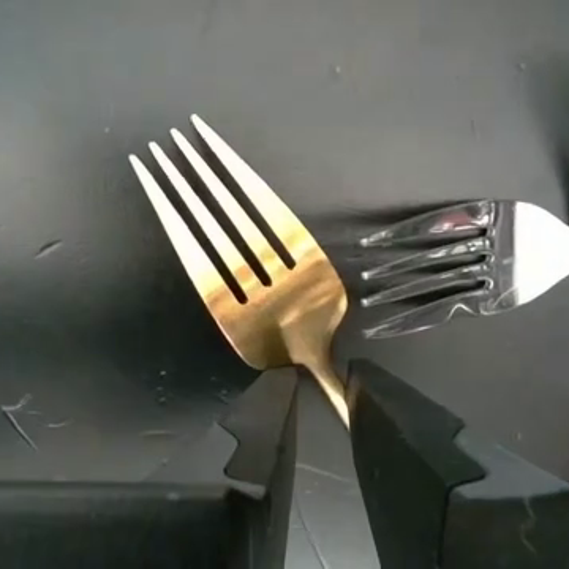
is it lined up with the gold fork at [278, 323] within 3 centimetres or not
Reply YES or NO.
YES
